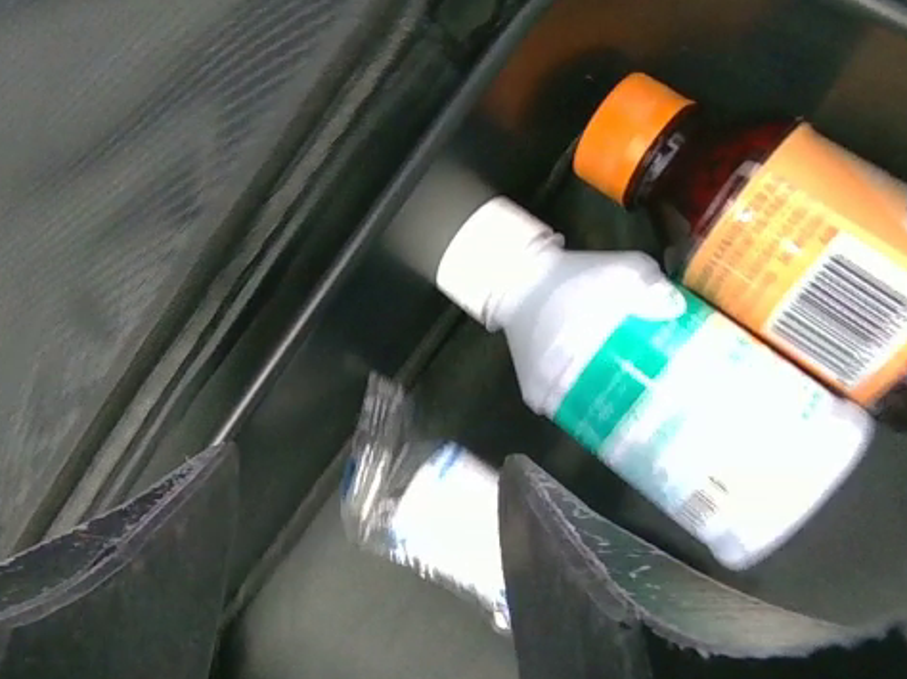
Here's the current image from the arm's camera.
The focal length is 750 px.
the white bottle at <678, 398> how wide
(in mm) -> It measures about 41 mm.
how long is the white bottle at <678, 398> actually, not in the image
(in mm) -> Roughly 100 mm at its longest.
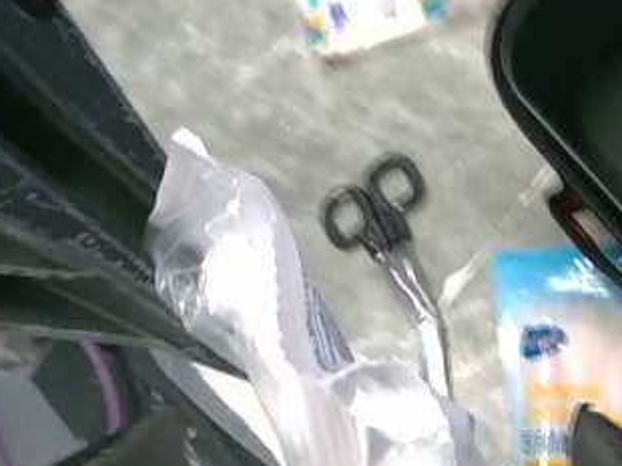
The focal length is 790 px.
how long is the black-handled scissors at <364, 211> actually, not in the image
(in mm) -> Roughly 62 mm at its longest.
